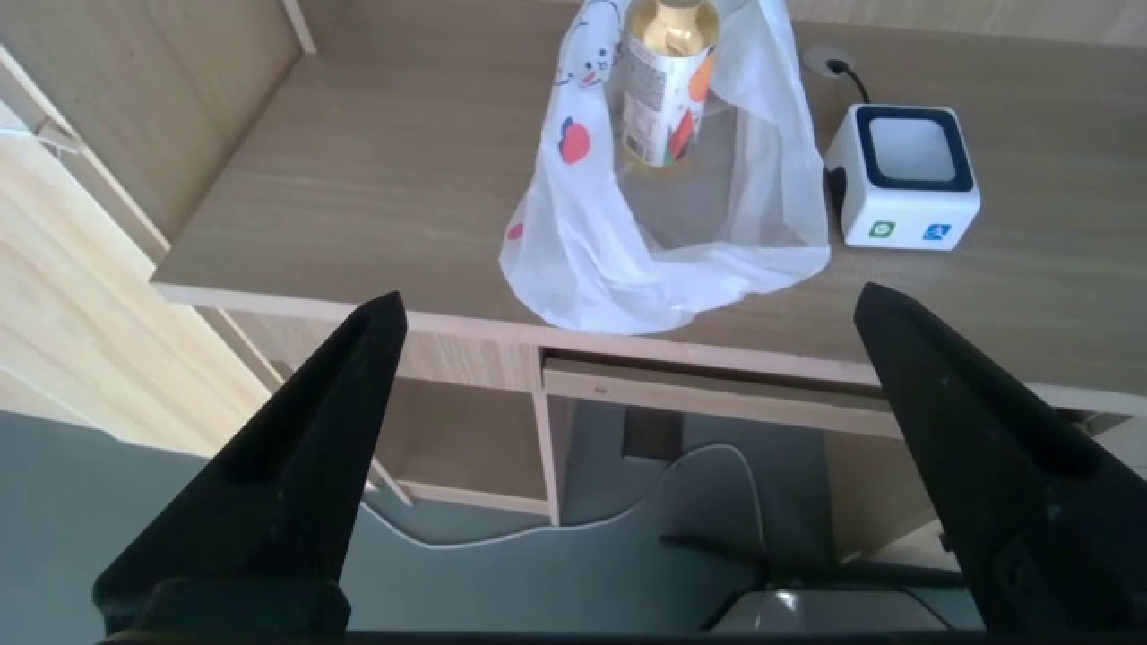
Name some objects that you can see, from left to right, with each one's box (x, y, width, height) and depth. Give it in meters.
- white plastic bag: [500, 0, 330, 333]; 0.386 m
- beverage bottle: [622, 0, 97, 168]; 0.458 m

